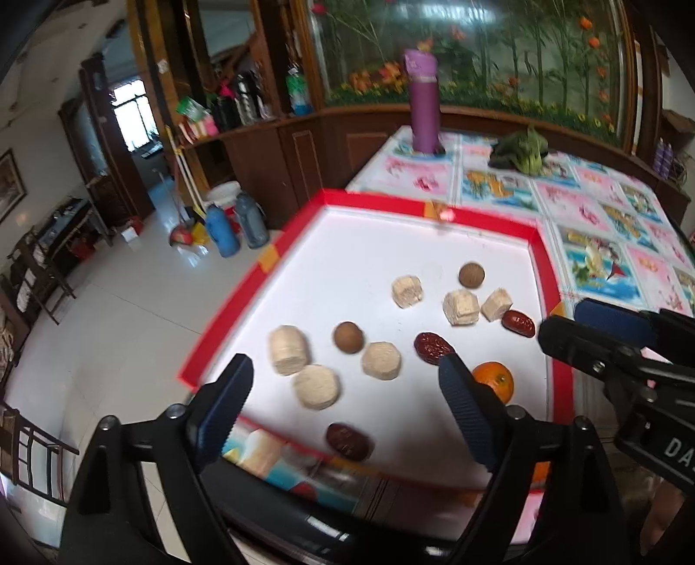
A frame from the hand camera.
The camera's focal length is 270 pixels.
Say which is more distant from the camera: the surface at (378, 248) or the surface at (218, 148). The surface at (218, 148).
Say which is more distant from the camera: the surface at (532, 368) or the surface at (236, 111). The surface at (236, 111).
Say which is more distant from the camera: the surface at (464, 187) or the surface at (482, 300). The surface at (464, 187).
